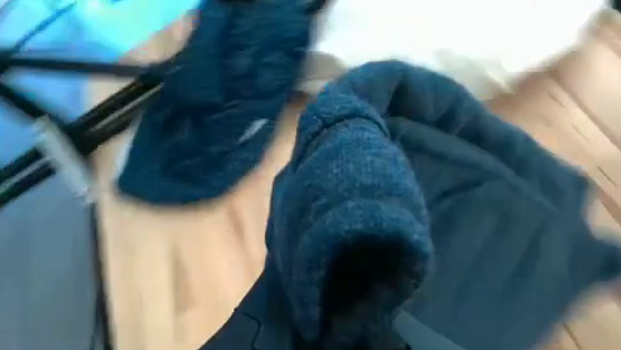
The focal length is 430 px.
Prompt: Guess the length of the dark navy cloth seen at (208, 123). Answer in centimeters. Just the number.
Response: 30.2

